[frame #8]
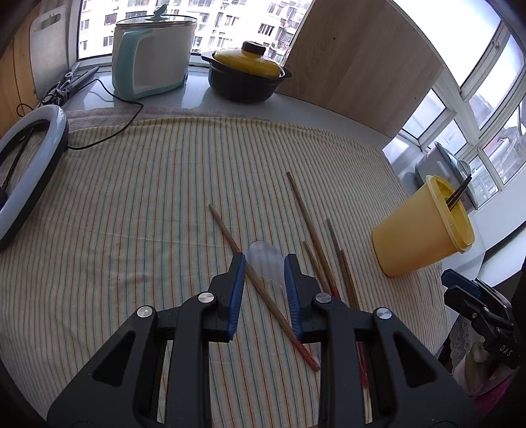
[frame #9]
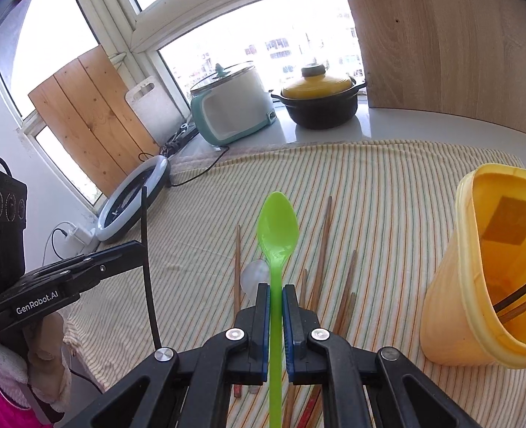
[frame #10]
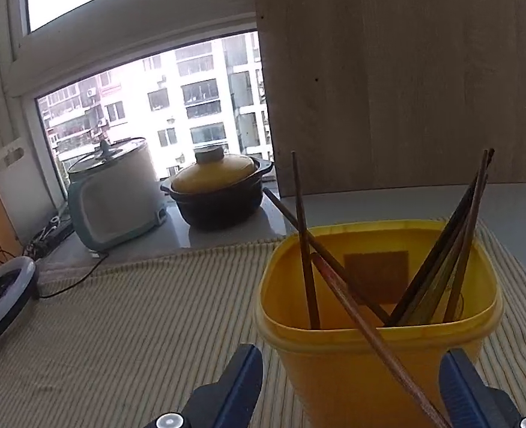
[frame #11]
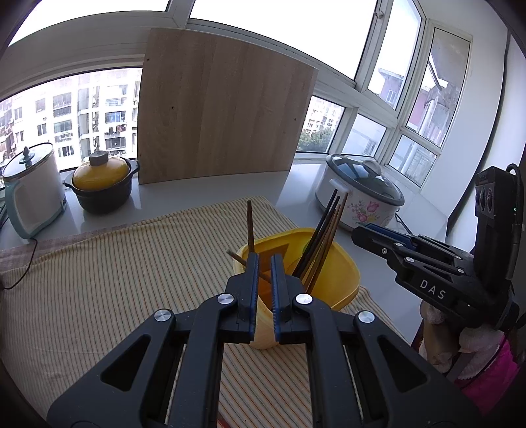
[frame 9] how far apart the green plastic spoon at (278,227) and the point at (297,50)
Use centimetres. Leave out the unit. 56.3
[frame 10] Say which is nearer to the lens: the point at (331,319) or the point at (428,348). point at (428,348)
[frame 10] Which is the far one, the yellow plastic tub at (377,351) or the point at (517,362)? point at (517,362)
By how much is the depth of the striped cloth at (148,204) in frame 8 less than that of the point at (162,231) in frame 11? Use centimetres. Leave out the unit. 17.2
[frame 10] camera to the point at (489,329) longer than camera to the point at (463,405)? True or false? true
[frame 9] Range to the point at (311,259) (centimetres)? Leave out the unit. 24.8
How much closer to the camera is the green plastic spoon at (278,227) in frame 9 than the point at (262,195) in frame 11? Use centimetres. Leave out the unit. 45.2
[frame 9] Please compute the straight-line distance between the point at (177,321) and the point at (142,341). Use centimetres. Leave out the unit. 6.9
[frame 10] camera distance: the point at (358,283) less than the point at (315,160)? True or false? true
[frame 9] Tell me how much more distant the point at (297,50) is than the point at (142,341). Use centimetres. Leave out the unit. 23.6
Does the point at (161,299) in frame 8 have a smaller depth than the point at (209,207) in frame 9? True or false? true
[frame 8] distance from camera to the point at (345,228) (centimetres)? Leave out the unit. 28.2
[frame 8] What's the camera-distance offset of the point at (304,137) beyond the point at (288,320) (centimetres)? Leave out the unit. 18.7
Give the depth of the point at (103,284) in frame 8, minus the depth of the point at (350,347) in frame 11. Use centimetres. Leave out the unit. 7.4
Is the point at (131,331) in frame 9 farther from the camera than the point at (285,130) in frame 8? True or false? false
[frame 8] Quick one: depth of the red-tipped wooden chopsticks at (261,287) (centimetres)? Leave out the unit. 19.2
